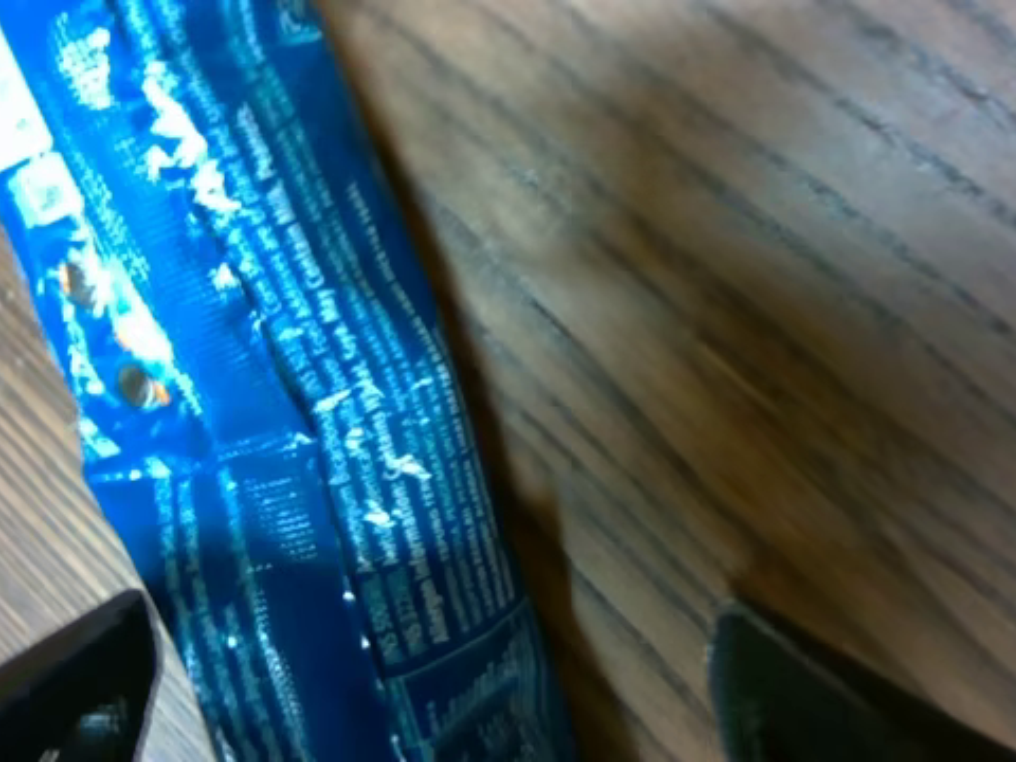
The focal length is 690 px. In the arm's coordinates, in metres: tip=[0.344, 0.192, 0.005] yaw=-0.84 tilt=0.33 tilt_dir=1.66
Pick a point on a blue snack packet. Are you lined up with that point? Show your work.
Blue snack packet: pixel (166, 147)
Spot straight below the gripper: (428, 629)
Offset right in the picture ≈ -0.028 m
Offset up in the picture ≈ 0.063 m
Picture right, in the arm's axes = (cos(yaw), sin(yaw)) = (cos(-0.84), sin(-0.84)) = (0.667, -0.745)
Picture up, in the arm's axes = (-sin(yaw), cos(yaw)) = (0.745, 0.667)
Move = offset right × picture right + offset up × picture up = -0.028 × (0.667, -0.745) + 0.063 × (0.745, 0.667) = (0.028, 0.063) m
New position = tip + move = (0.344, 0.192) + (0.028, 0.063) = (0.372, 0.255) m
Length of the move = √(0.028² + 0.063²) = 0.069 m
Lined up (within 0.02 m)? 0.069 ≥ 0.02, so no
